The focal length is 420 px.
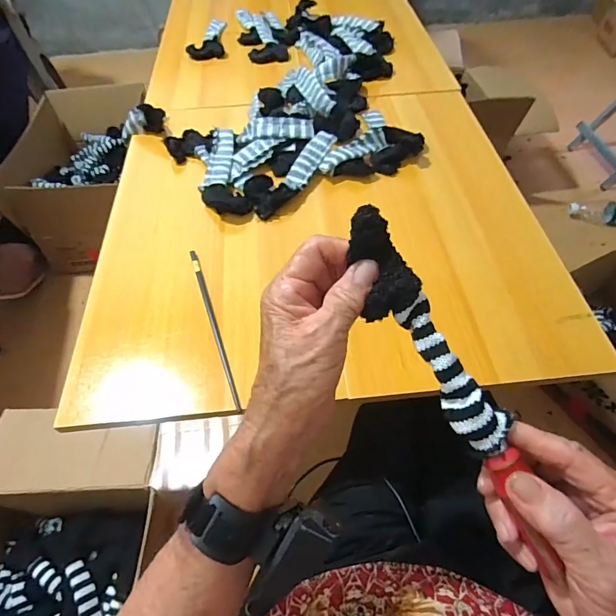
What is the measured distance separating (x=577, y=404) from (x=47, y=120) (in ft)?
5.32

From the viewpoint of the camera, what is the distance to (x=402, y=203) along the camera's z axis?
610 millimetres

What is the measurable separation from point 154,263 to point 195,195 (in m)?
0.14

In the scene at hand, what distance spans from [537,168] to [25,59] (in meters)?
1.76

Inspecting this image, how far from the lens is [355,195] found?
0.63m

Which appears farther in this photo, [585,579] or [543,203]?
[543,203]

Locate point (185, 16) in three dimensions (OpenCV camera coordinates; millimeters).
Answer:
(-299, -714, 1046)

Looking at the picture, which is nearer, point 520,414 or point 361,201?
point 361,201

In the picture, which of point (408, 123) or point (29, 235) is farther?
point (29, 235)

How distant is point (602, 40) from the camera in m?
1.93

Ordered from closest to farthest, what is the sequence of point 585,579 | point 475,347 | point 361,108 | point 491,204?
1. point 585,579
2. point 475,347
3. point 491,204
4. point 361,108

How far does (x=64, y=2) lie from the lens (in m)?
2.00

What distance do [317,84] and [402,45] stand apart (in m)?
0.29

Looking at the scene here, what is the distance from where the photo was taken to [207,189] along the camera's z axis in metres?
0.61

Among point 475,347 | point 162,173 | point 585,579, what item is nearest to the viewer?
point 585,579

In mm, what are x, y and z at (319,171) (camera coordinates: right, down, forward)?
(19, -208, 644)

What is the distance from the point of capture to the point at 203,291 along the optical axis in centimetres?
51.9

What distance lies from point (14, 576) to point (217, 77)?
91.8 cm

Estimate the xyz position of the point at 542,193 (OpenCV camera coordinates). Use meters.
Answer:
(0.862, -0.420, 1.535)

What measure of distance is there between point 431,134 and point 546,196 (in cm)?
104.9

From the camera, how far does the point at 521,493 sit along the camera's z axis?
226 millimetres

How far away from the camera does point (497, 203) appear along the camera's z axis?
0.60m

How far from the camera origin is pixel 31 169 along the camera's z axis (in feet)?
3.96
